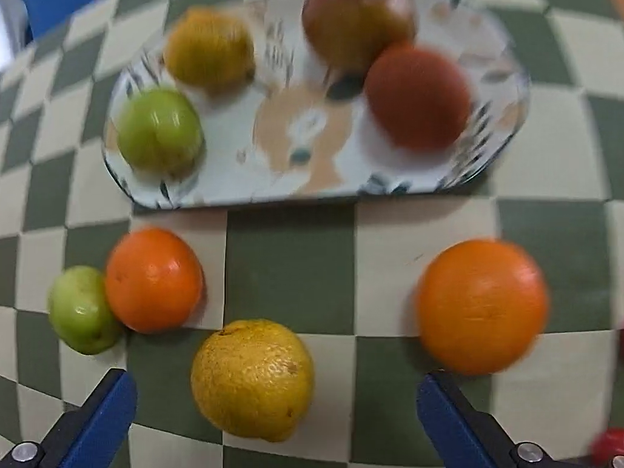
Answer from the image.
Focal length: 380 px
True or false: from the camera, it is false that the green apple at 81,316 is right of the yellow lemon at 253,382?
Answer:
true
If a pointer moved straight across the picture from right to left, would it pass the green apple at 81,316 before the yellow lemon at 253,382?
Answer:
no
